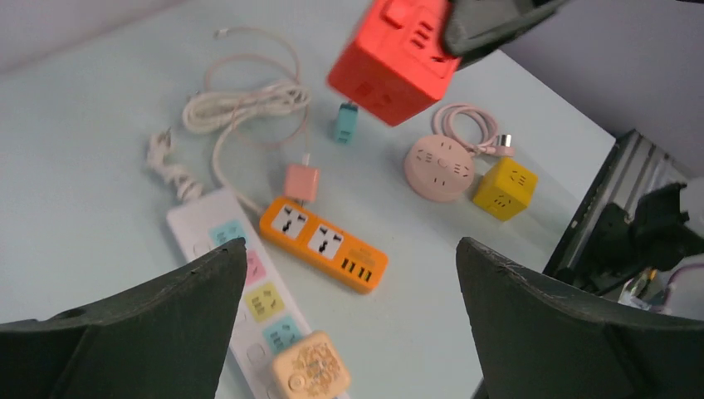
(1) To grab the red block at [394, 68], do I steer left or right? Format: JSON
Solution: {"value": "right"}
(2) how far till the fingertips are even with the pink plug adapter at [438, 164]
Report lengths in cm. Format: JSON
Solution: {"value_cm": 29.2}
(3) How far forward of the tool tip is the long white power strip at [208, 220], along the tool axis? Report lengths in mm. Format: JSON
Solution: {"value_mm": 163}
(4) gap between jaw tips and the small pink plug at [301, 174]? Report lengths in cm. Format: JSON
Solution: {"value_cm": 31.1}
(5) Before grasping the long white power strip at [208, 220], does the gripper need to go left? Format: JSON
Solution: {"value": true}
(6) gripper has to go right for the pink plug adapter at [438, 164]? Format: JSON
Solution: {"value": true}
